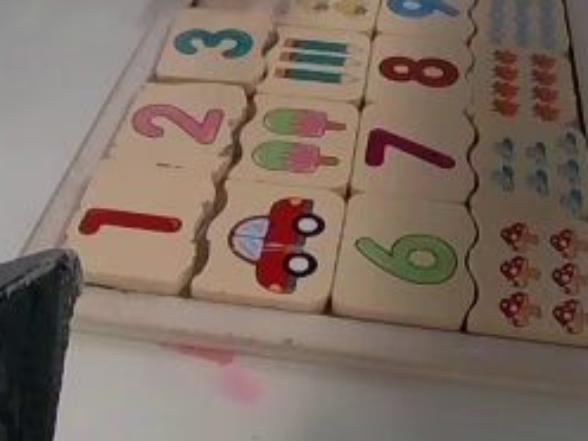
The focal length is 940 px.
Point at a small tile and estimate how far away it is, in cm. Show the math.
Position in the image: (406, 250)
Edges: (343, 252), (465, 269)
Apparent size = sqrt((465 - 343)**2 + (269 - 252)**2) = 123 px
True size ~ 2.6 cm
Distance from the camera = focal length * true size / apparent size = 940 * 2.6 / 123 = 19.9 cm
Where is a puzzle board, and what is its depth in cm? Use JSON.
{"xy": [352, 167], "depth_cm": 22.4}
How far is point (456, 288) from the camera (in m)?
0.19
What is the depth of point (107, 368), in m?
0.18
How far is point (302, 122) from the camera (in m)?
0.24
